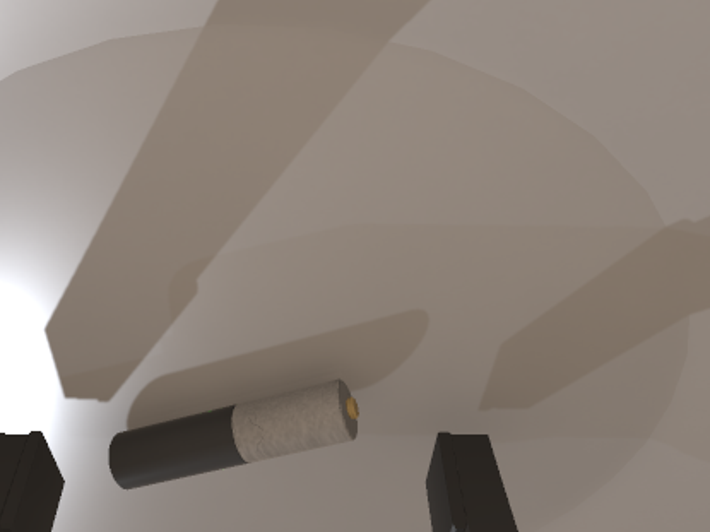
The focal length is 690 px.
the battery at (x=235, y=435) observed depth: 11.5 centimetres
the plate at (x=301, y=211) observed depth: 9.6 centimetres
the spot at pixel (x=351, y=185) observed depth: 9.3 centimetres
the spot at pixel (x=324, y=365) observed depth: 11.7 centimetres
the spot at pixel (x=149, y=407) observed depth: 12.3 centimetres
